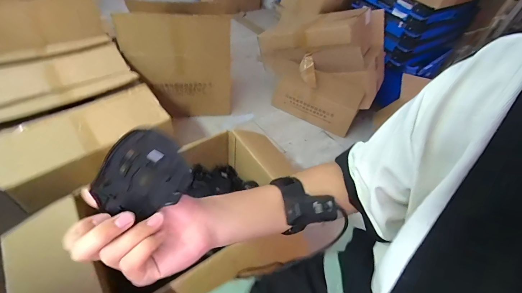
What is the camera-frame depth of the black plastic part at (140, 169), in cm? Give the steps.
Edges: (91, 195), (180, 147)
True size parallel to the image plane ≈ 9.4 cm
Size in the image = sqrt((180 - 91)^2 + (195 - 147)^2) = 101 px
Focal length ≈ 260 px
Depth = focal length * true size / size in the image = 260 * 9.4 / 101 = 24.2 cm
